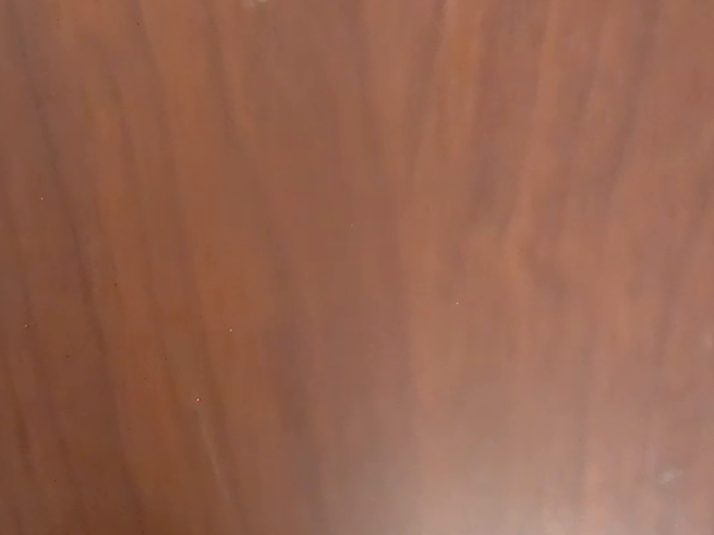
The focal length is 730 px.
Determine whether pixel <285, 242> is located at a distance greater than 38 mm from the camera. Reply YES or NO. -> YES
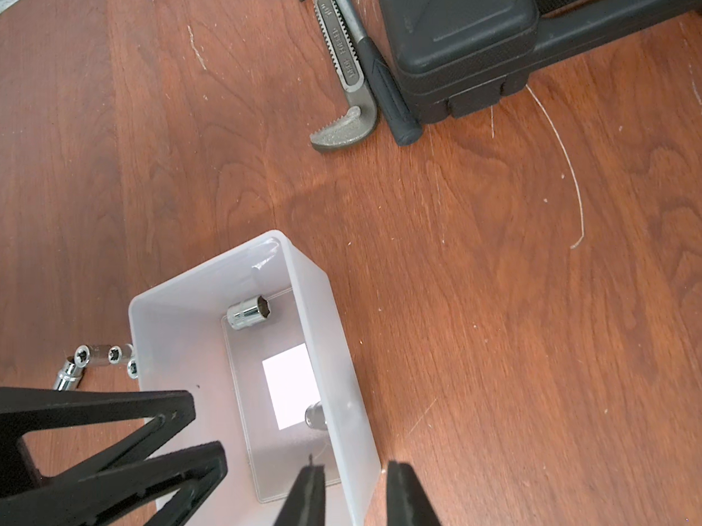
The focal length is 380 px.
Determine whether pixel <39, 277> is located at a distance greater than 560 mm from the camera. Reply YES or NO. -> NO
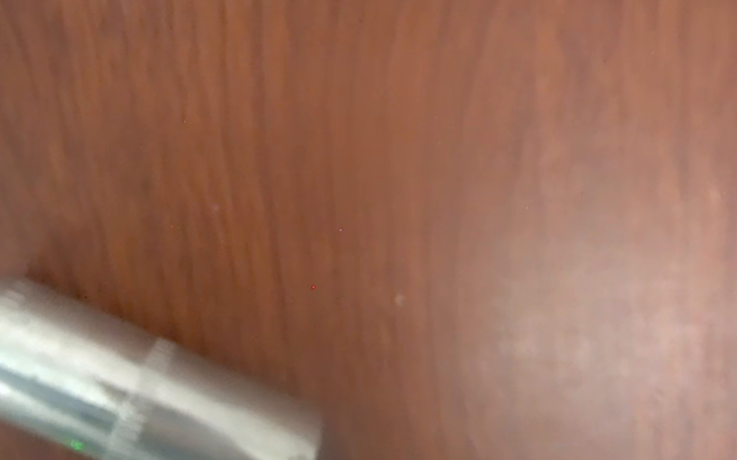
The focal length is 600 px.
Determine whether the longer socket near <129, 404> is located at a distance greater than 40 mm from the camera. Reply YES or NO. -> YES
